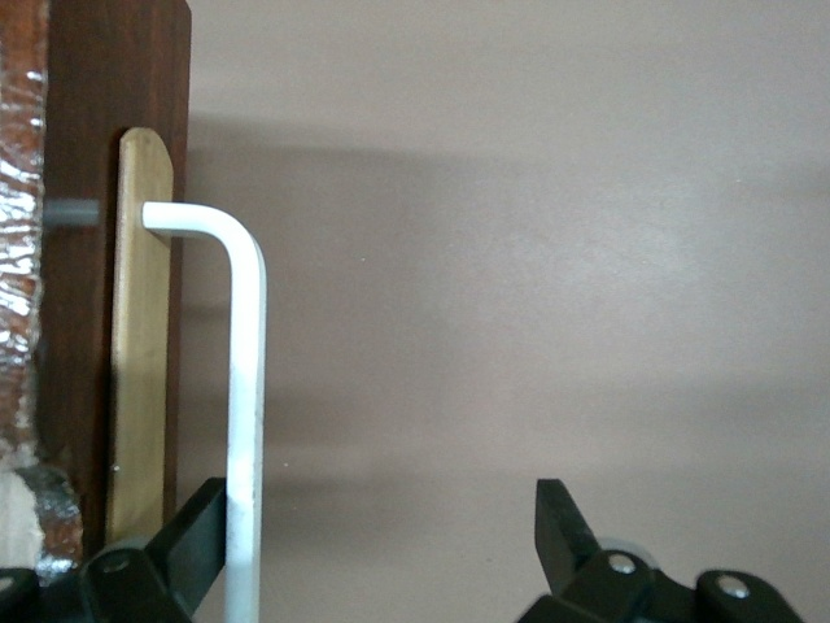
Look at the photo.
Prompt: How much should the claw move across and up or down to aim at the white handle at pixel <243, 390>?
Response: Left 3.8cm, up 4.4cm

